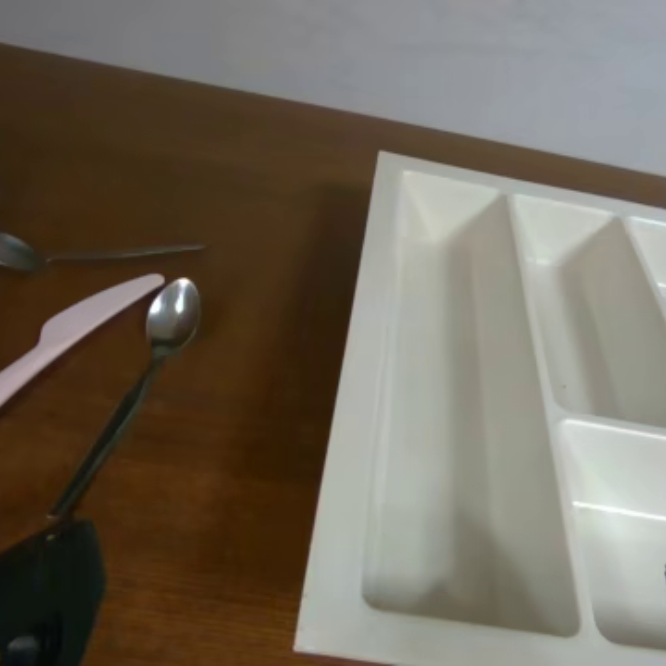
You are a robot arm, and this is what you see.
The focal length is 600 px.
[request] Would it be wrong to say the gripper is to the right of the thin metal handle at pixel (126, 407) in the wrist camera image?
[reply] no
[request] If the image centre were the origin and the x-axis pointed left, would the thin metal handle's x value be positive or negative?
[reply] positive
